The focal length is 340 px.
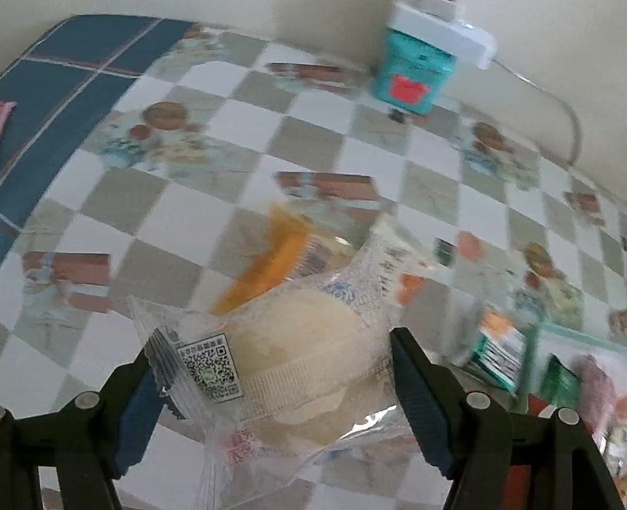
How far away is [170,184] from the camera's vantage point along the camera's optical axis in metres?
0.27

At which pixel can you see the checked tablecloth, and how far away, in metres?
[203, 217], 0.266 metres

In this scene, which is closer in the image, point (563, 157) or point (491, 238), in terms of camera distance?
point (491, 238)

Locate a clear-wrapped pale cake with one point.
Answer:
[300,362]

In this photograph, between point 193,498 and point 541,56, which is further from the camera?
point 541,56

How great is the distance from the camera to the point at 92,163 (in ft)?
0.87

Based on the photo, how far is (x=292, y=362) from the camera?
95 mm

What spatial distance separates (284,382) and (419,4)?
1.166 feet

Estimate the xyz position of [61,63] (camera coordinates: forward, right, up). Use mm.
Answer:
(318, -337, 261)

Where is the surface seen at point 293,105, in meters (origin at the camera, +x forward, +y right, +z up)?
(0.339, -0.019, 0.158)

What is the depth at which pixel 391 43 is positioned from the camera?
11.87 inches

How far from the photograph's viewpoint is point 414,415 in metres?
0.09

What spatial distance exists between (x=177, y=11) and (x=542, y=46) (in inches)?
19.43

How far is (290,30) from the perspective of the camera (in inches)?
14.88

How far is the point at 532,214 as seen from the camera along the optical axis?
0.34 metres

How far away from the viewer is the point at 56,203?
24.3 cm

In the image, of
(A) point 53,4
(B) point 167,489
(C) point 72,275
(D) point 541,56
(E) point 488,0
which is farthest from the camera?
(A) point 53,4

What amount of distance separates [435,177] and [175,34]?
0.38 m
